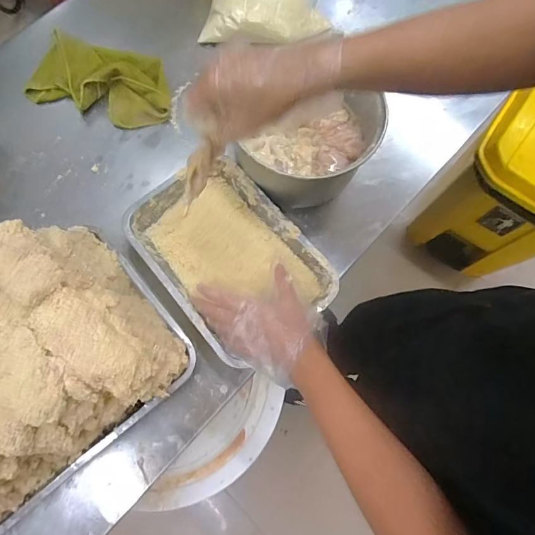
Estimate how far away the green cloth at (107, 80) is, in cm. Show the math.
Edges: (32, 73), (171, 109)
Physical span ≈ 26.7 cm
Span in the image = sqrt((171 - 32)^2 + (109 - 73)^2) = 144 px
Focal length ≈ 390 px
Distance = focal length * physical span / span in the image = 390 * 26.7 / 144 = 72.3 cm
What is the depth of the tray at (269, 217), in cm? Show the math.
Edges: (127, 213), (245, 365)
Physical span ≈ 29.9 cm
Span in the image = sqrt((245 - 127)^2 + (365 - 213)^2) = 192 px
Distance = focal length * physical span / span in the image = 390 * 29.9 / 192 = 60.7 cm
